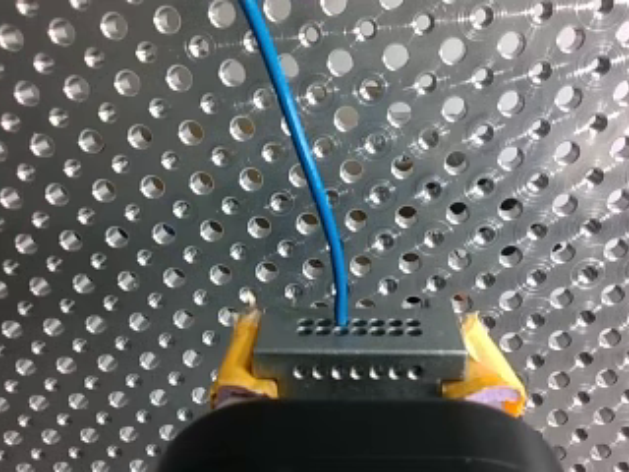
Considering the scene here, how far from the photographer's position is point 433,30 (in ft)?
0.681

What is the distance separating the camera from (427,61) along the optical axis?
0.212 metres

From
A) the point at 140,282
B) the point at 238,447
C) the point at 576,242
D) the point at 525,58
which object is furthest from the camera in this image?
the point at 140,282

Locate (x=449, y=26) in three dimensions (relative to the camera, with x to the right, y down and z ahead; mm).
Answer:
(47, -73, 207)

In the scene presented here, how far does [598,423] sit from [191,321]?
18.8cm

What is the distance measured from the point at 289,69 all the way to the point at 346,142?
3.4 cm

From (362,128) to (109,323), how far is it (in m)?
0.142

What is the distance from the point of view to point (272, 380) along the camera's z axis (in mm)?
119

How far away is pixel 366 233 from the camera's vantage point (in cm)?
23.8

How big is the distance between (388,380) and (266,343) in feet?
0.085

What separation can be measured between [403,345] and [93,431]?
9.12 inches

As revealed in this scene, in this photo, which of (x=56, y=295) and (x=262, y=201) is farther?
(x=56, y=295)

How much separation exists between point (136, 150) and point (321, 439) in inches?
7.17

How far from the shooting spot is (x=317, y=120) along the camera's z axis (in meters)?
0.224

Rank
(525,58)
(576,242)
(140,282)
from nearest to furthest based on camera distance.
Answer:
(525,58), (576,242), (140,282)

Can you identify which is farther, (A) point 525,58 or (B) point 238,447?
(A) point 525,58

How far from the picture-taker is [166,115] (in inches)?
9.15

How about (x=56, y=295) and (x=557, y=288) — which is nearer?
(x=557, y=288)

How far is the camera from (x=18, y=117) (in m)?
0.238

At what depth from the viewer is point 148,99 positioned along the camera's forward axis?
0.753ft

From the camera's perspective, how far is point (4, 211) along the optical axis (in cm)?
25.4

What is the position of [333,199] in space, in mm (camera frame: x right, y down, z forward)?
(8, -15, 237)

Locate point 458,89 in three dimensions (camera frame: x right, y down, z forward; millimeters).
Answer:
(52, -53, 213)
